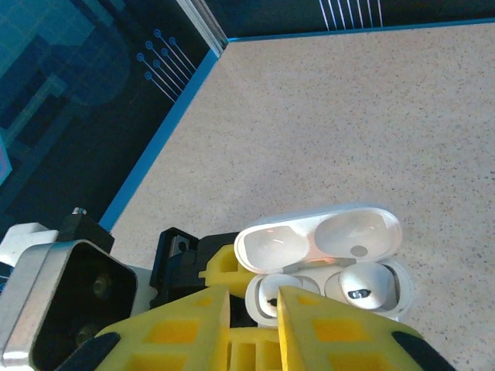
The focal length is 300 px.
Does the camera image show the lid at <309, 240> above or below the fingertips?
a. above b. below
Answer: a
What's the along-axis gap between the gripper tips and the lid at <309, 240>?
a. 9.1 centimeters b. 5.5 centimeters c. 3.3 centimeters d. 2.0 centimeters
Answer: d
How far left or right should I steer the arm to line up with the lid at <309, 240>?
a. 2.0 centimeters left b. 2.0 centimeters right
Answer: b
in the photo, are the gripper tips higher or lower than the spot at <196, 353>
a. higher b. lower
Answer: a
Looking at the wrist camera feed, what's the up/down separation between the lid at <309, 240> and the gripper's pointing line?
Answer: 0.8 centimeters up
